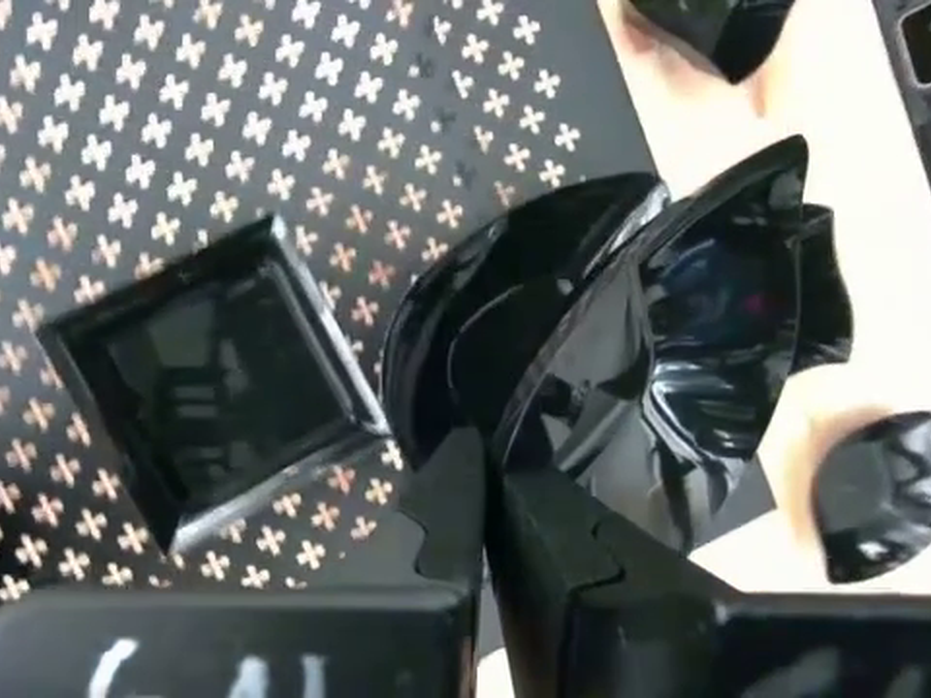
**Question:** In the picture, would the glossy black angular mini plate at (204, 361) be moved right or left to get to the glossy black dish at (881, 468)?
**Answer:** Right.

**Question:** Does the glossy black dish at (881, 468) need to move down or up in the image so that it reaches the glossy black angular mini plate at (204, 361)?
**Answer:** Up.

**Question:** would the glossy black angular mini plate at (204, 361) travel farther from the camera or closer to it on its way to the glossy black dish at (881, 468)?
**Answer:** Farther.

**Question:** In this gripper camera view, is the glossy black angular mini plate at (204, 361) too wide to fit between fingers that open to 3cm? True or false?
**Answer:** True.

